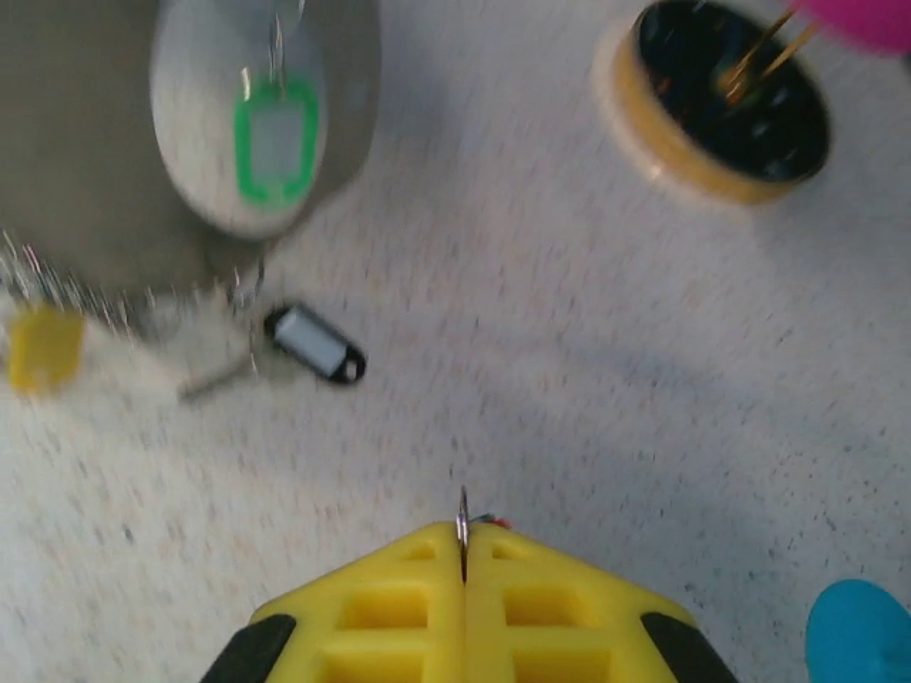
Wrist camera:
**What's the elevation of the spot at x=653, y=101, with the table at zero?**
2.1 cm

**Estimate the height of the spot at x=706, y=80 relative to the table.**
2.1 cm

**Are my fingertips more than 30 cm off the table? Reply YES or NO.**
NO

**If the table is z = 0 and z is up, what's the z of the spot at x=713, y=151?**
2.1 cm

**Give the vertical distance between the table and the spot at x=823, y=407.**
0.0 cm

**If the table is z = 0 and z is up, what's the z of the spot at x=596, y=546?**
0.0 cm

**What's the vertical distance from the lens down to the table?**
24.0 cm

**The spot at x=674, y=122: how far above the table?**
2.1 cm

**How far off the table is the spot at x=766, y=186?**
1.8 cm

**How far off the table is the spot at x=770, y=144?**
2.1 cm

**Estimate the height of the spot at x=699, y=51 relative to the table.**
2.1 cm

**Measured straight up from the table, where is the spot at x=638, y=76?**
2.0 cm

